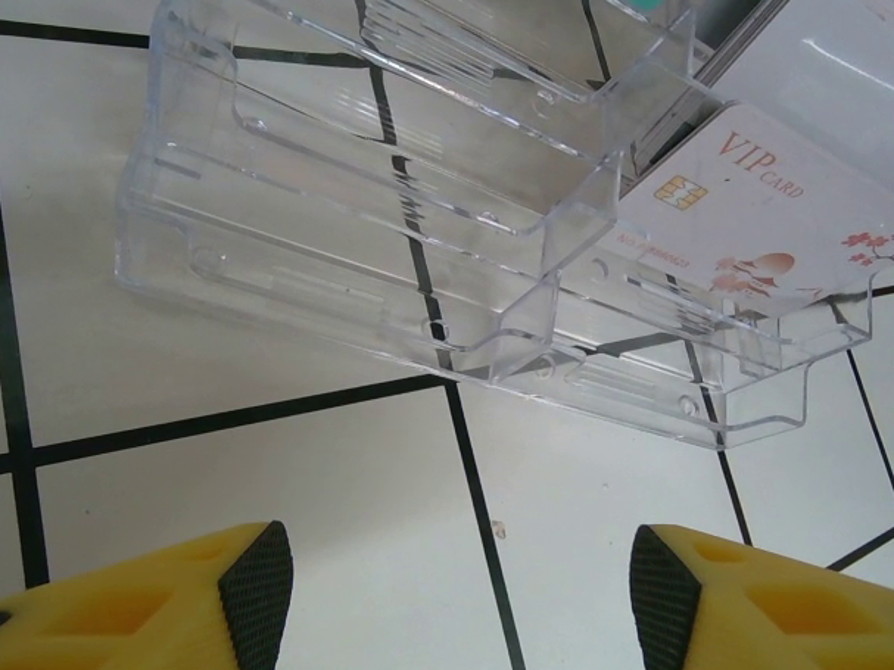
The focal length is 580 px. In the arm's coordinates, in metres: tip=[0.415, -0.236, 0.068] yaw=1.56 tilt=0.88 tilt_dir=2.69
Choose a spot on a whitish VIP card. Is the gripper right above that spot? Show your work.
Whitish VIP card: at (754, 217)
Spot straight below the gripper: (349, 541)
Gap right in the picture ≈ 0.090 m
Gap up in the picture ≈ 0.084 m
Picture right, in the arm's axes = (cos(yaw), sin(yaw)) = (cos(1.56), sin(1.56)) = (0.011, 1.000)
Picture up, in the arm's axes = (-sin(yaw), cos(yaw)) = (-1.000, 0.011)
Move = gap right × picture right + gap up × picture up = 0.090 × (0.011, 1.000) + 0.084 × (-1.000, 0.011) = (-0.083, 0.091) m
Target = tip + move = (0.415, -0.236) + (-0.083, 0.091) = (0.332, -0.145) m
Length of the move = √((-0.083)² + 0.091²) = 0.123 m
Lined up (within 0.02 m)? 0.123 ≥ 0.02, so no
